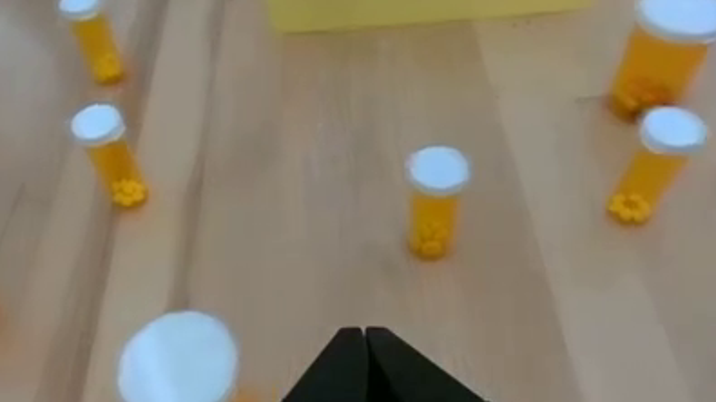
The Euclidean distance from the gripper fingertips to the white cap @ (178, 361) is 0.13 m.
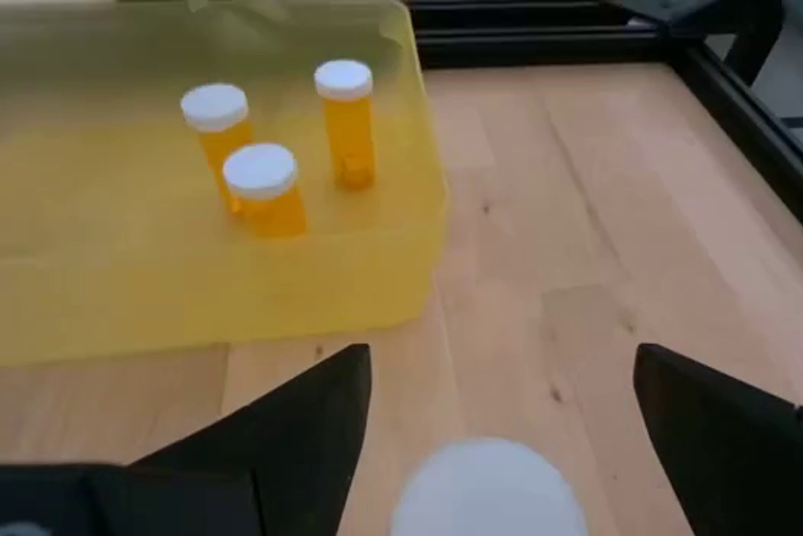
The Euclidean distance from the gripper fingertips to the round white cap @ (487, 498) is 0.03 m.
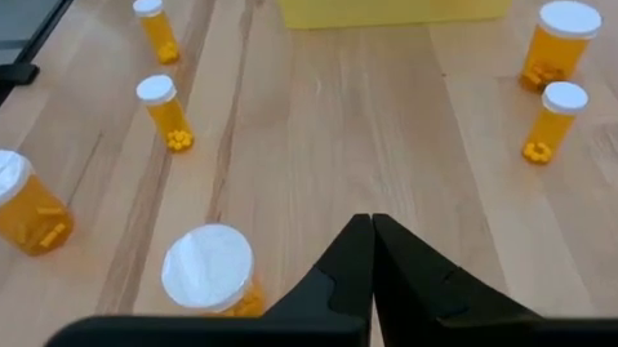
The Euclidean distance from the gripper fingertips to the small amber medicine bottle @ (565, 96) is 0.23 m.
